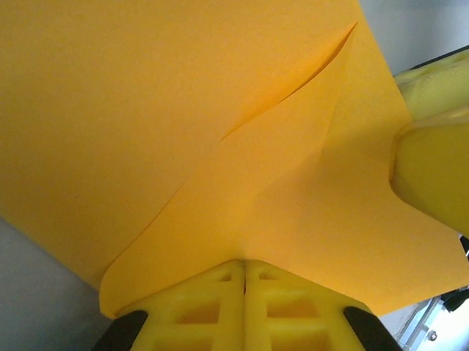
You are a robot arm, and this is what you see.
Am I to the right of the paper seen at column 184, row 105, meaning I should slide left?
a) No
b) Yes
Answer: b
Up-down offset from the TCP line to the paper seen at column 184, row 105, per the wrist camera?
a) 5 cm down
b) 5 cm up
Answer: b
